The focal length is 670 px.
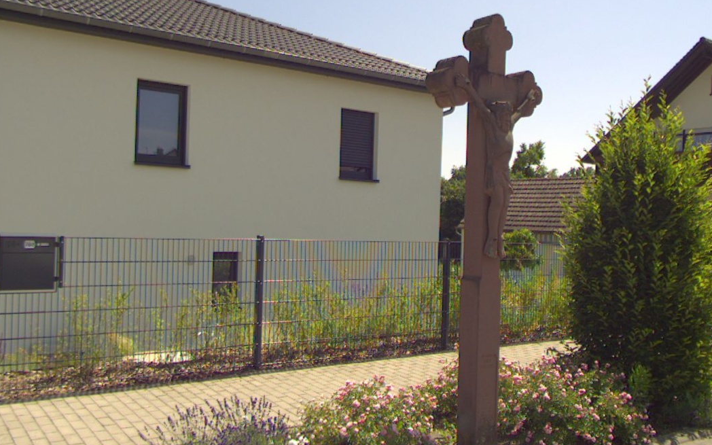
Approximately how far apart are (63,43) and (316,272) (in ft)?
19.7

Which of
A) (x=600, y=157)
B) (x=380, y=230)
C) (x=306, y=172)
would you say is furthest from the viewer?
(x=380, y=230)

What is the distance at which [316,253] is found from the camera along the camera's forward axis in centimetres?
1317

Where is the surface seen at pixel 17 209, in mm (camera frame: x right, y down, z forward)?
(-5160, -190, 9972)

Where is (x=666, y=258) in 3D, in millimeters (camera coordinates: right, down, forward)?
(2625, 292, 5799)

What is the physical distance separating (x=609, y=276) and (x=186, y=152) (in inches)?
306

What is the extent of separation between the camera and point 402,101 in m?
14.4

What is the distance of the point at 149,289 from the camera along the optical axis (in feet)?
36.9

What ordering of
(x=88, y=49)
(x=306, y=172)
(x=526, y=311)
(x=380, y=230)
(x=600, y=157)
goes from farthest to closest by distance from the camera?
(x=380, y=230), (x=306, y=172), (x=88, y=49), (x=526, y=311), (x=600, y=157)

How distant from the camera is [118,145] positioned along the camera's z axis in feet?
35.6

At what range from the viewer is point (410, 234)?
1461 centimetres

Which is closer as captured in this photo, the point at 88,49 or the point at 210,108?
the point at 88,49

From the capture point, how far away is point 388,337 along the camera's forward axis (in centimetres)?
847

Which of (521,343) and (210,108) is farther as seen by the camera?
(210,108)

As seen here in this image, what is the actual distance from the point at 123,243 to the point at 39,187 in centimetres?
157

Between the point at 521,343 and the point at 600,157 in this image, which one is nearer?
the point at 600,157

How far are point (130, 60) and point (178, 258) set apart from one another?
3.29m

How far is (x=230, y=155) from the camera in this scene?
12017 millimetres

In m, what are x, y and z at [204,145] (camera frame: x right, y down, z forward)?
(-2.69, -1.32, 11.73)

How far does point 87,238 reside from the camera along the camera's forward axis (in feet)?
34.8

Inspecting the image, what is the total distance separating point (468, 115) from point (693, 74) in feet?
85.5

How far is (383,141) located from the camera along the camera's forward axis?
14.1 meters

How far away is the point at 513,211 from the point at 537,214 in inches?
57.0
